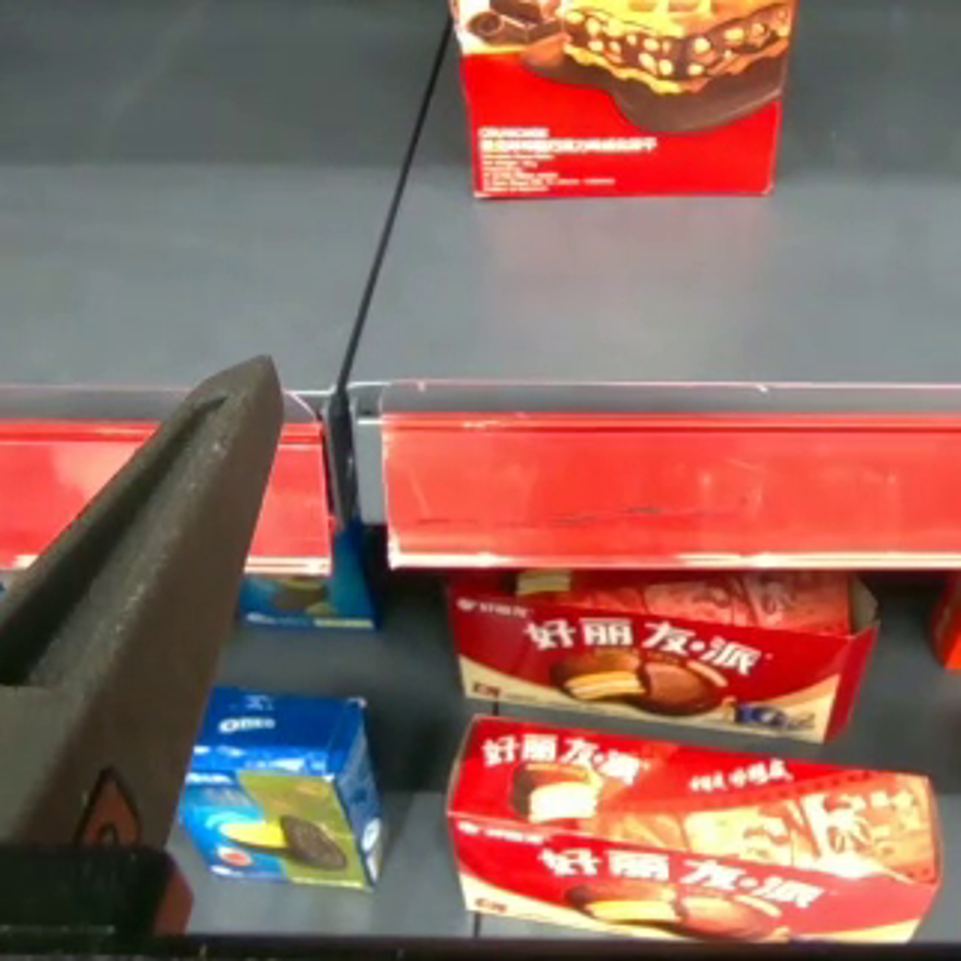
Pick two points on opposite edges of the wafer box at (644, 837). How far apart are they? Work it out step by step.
Physical size ≈ 24.5 cm
Edges: (450, 811), (938, 878)
Size in the image = √((938 - 450)² + (878 - 811)²) = 493 px
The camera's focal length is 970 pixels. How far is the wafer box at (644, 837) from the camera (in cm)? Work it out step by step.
Distance from the camera = focal length × physical size / size in the image = 970 × 24.5 / 493 = 48.2 cm
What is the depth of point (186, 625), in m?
0.092
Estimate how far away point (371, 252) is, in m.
0.309
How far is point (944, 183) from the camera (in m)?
0.341
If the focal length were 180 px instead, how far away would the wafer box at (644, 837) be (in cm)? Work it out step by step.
Distance from the camera = focal length × physical size / size in the image = 180 × 24.5 / 493 = 8.9 cm
